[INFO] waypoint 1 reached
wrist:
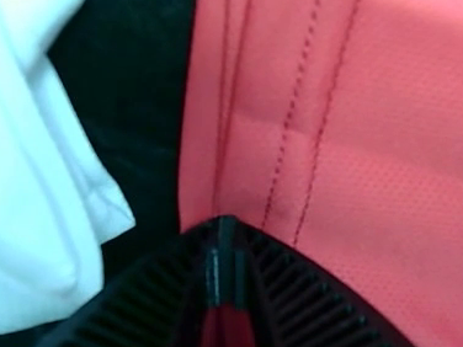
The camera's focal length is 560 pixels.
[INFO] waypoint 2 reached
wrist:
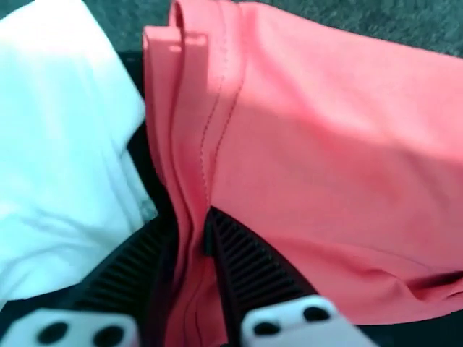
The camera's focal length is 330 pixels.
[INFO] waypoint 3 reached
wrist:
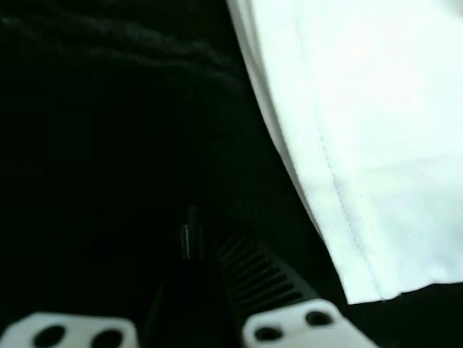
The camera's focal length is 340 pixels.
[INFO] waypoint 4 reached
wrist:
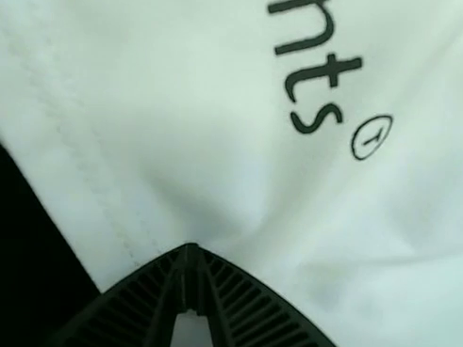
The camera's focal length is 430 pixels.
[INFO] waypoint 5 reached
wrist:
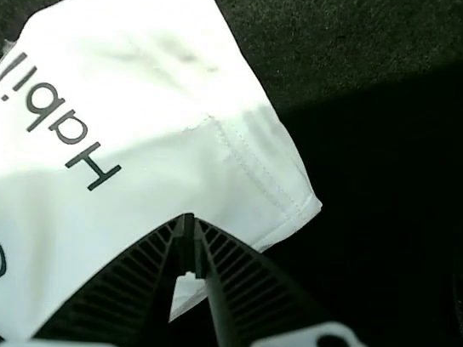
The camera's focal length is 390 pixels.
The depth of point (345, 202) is 187 millimetres.
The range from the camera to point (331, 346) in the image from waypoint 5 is 77 millimetres.
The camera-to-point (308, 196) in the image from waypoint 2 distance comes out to 134 millimetres.
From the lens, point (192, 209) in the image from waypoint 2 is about 119 millimetres away.
